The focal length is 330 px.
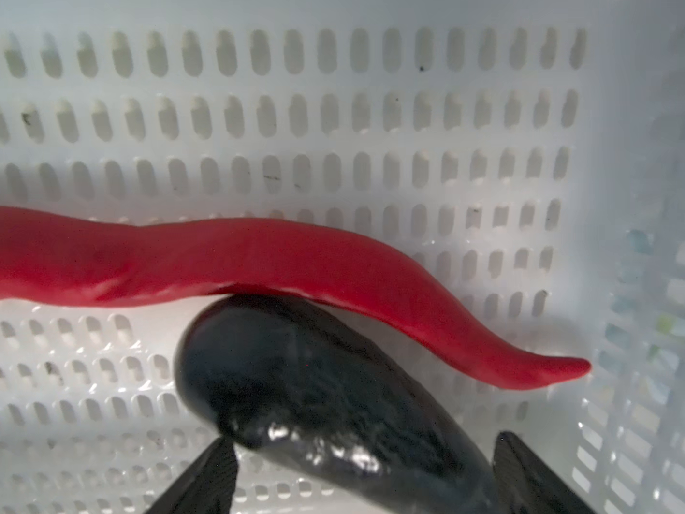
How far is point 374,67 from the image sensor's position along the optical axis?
0.096 meters

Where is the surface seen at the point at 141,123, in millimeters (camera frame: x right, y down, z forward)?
(-59, -37, 101)

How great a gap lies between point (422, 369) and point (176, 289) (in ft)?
0.295

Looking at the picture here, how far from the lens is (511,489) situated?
7.9 cm

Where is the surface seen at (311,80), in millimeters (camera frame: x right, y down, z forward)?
(-9, -48, 97)

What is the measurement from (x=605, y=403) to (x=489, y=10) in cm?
13.9

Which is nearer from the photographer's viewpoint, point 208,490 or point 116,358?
point 208,490

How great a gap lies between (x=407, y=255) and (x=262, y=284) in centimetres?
5.0

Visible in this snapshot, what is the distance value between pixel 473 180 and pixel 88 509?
20.4cm

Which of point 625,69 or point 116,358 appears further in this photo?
point 116,358

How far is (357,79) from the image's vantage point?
97 millimetres

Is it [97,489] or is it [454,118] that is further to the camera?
[97,489]

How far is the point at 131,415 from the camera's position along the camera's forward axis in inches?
5.21

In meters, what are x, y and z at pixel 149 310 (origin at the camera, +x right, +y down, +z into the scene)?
(-0.068, 0.018, 0.119)

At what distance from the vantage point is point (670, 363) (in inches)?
4.01

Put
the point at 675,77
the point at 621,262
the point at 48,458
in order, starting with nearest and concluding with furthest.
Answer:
the point at 675,77 → the point at 621,262 → the point at 48,458

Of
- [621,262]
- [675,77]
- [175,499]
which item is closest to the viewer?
[175,499]

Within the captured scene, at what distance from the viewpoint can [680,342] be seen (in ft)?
0.324

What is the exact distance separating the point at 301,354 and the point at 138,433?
0.093 metres

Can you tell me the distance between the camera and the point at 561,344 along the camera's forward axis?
12.4cm

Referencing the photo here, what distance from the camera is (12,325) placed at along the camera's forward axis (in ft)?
0.395

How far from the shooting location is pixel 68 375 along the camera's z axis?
0.127 meters
